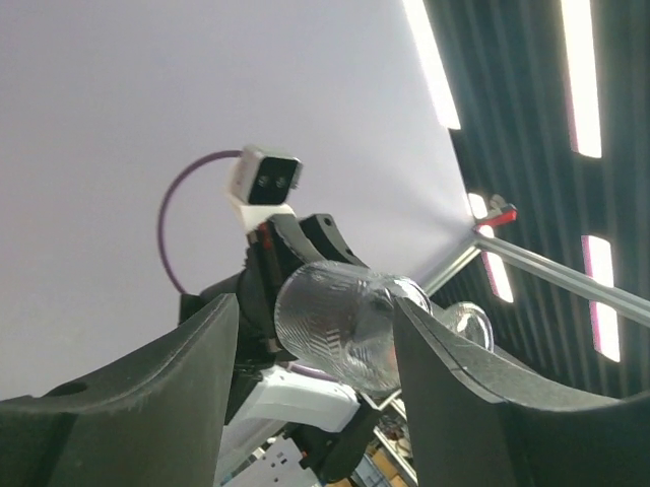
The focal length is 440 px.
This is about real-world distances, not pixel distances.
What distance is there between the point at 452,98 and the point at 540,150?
2.764 ft

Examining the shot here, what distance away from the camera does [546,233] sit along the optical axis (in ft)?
11.967

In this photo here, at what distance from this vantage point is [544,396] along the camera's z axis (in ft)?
0.220

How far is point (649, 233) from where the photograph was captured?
2.740m

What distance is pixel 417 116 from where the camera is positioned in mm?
897

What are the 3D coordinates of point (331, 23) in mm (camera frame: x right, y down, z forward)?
(11, -368, 732)

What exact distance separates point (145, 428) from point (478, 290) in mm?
5637

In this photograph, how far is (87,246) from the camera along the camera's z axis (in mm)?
660

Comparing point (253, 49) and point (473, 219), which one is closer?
point (253, 49)

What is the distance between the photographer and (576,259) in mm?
3548

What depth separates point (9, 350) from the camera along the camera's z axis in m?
0.650

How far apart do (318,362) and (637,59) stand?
101.07 inches

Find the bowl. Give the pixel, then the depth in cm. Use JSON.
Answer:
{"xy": [337, 323], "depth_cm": 25.1}

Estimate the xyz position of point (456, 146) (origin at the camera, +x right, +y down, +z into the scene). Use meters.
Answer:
(1.181, -0.872, 3.937)

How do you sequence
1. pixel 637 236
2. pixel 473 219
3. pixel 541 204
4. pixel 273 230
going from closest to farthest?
pixel 273 230, pixel 473 219, pixel 637 236, pixel 541 204

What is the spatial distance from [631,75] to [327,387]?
247.9cm

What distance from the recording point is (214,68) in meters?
0.666

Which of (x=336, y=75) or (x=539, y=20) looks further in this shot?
(x=539, y=20)
